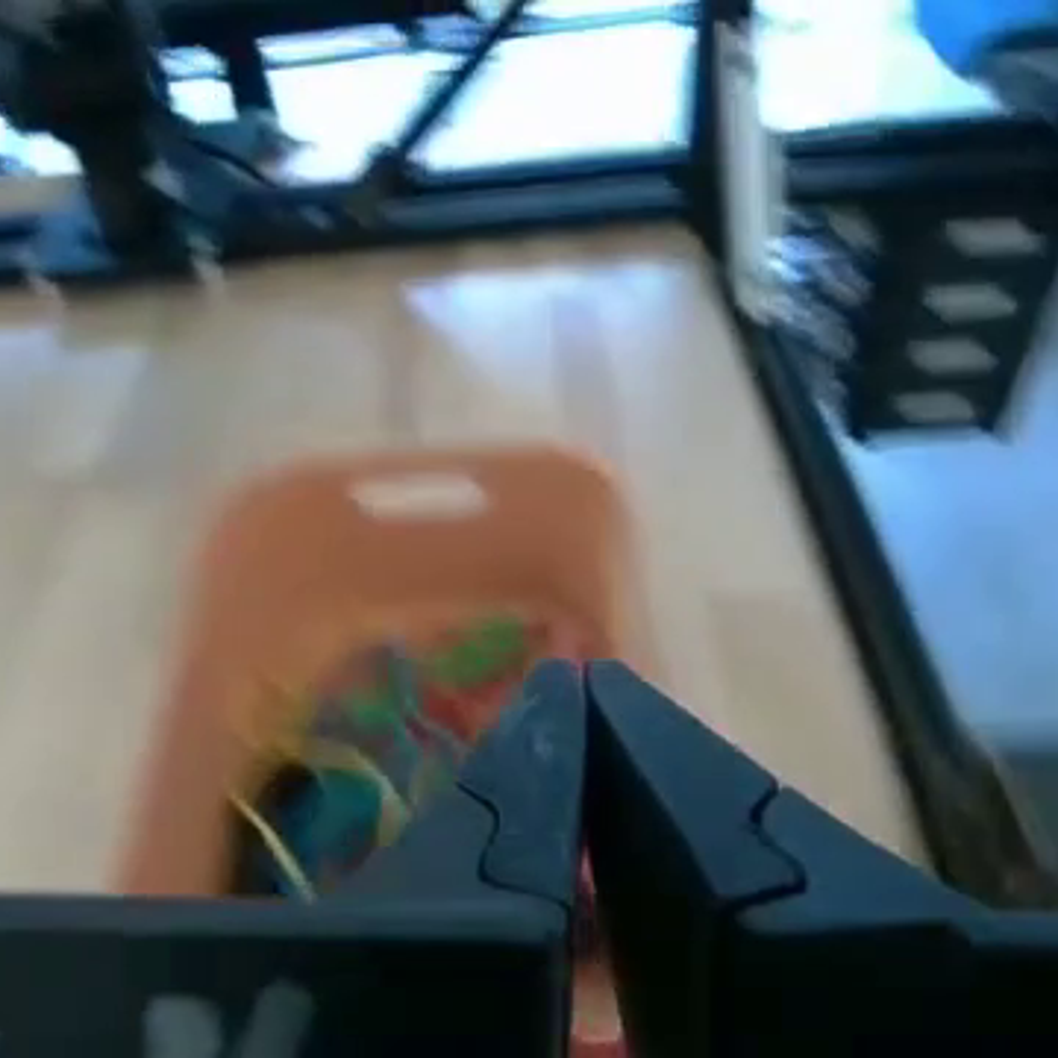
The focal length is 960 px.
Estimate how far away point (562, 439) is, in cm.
46.1
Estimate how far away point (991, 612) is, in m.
1.344
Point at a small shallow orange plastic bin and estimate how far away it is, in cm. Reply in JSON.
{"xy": [377, 545], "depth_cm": 36.8}
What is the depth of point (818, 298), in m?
0.617
